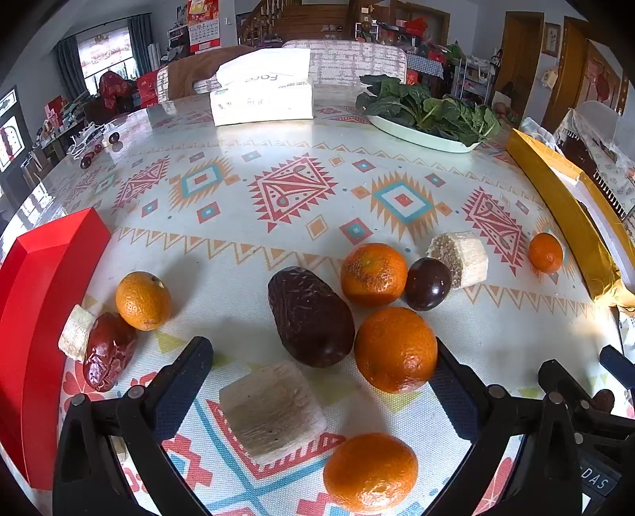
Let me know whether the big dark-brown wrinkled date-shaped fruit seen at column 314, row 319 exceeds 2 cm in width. yes
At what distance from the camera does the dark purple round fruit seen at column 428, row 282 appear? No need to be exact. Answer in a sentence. From the viewpoint of this photo, the dark purple round fruit seen at column 428, row 282 is 11 cm away.
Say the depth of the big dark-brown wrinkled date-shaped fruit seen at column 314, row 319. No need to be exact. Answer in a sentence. Seen from the camera, the big dark-brown wrinkled date-shaped fruit seen at column 314, row 319 lies at a depth of 10 cm.
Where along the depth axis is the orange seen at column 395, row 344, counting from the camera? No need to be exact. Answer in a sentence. Relative to the camera, the orange seen at column 395, row 344 sits at a depth of 8 cm.
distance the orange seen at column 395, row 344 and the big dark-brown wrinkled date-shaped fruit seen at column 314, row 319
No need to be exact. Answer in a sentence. Taking depth into account, the orange seen at column 395, row 344 and the big dark-brown wrinkled date-shaped fruit seen at column 314, row 319 are 3 cm apart.
